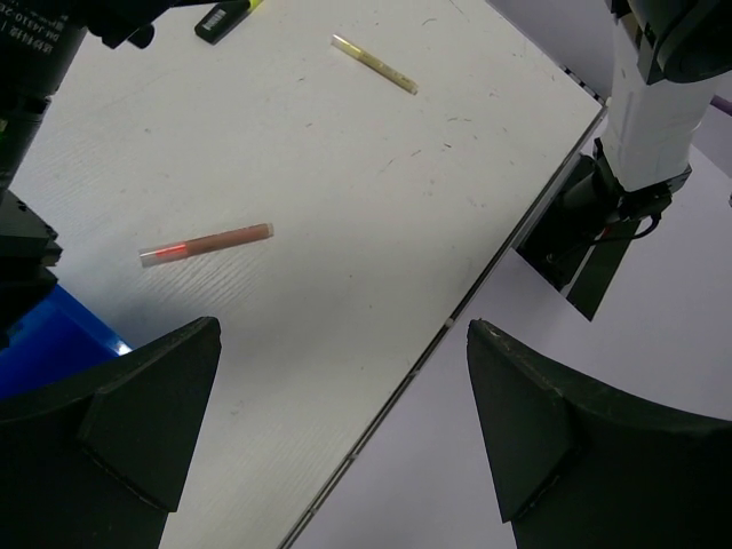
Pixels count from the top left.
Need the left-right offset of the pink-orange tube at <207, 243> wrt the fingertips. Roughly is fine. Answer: About 5 in to the left, I think.
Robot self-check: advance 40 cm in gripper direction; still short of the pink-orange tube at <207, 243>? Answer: no
